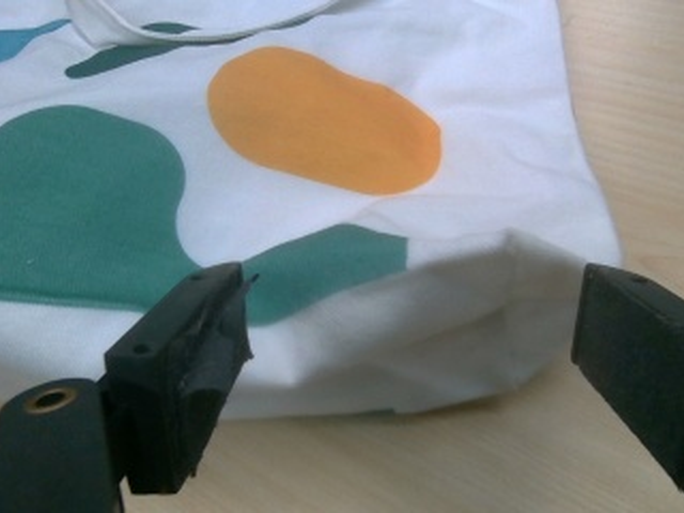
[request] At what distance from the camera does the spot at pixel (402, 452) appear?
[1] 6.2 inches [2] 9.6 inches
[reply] [1]
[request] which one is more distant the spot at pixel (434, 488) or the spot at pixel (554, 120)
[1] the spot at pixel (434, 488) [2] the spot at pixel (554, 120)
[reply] [2]
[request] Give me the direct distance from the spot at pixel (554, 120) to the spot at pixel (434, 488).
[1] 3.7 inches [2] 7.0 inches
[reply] [2]
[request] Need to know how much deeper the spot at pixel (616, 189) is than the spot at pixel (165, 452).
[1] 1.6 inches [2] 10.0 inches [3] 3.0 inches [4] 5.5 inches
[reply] [4]
